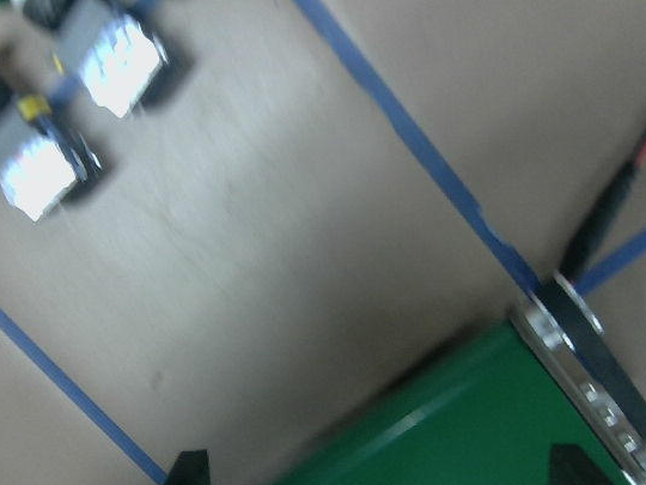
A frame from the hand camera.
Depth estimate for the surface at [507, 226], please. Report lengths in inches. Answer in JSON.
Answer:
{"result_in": 11.3}
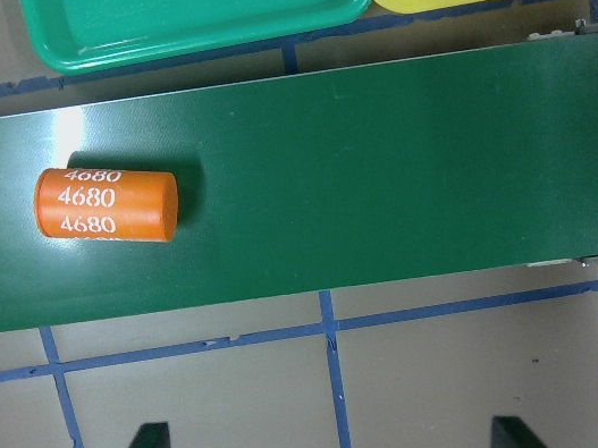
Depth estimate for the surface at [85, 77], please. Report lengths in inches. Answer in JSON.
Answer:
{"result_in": 16.2}
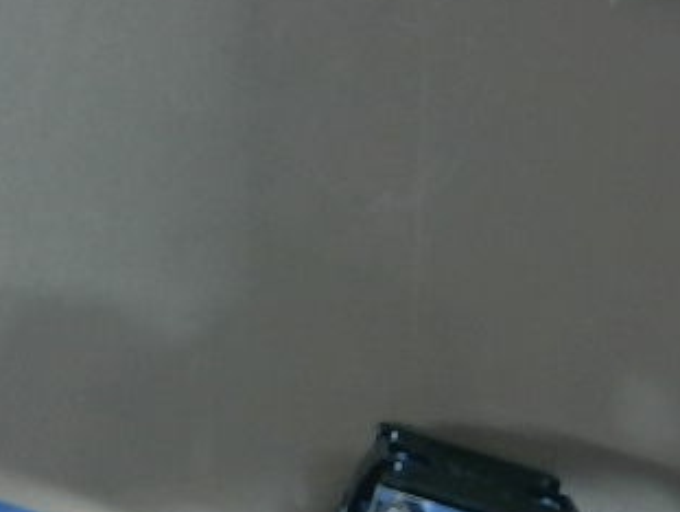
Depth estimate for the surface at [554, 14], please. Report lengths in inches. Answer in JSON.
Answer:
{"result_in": 6.5}
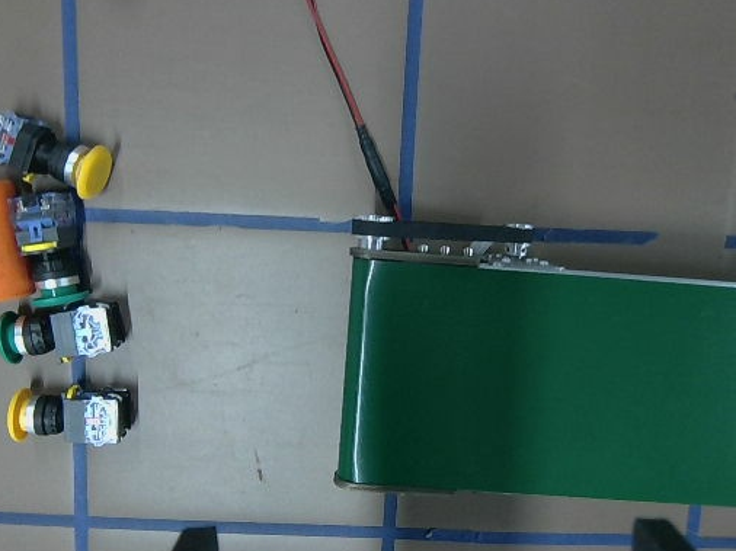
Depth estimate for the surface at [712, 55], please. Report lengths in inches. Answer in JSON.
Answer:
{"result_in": 19.2}
